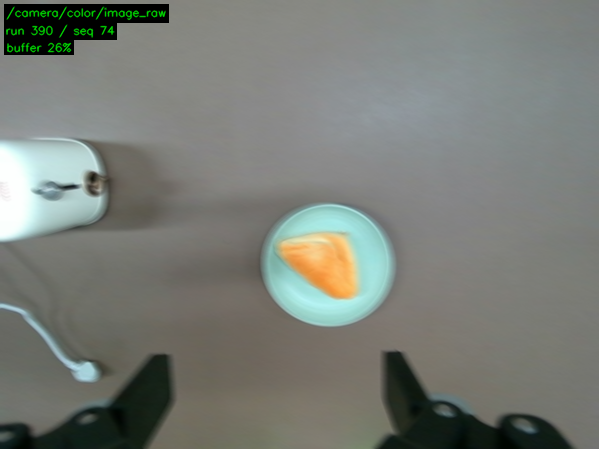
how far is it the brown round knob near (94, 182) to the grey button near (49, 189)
It comes to 10.1cm.

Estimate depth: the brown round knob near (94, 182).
Depth: 54.3cm.

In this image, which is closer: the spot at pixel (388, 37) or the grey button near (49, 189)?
The grey button near (49, 189).

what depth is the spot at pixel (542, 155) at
52.8cm, roughly.

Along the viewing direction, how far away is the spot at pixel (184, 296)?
It's about 61.5cm away.

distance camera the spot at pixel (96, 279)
It's 62.2cm away.

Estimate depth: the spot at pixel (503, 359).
Roughly 59.5cm from the viewpoint.

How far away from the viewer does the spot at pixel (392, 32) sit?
It's 51.1cm away.

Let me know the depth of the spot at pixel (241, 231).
It's about 58.4cm away.

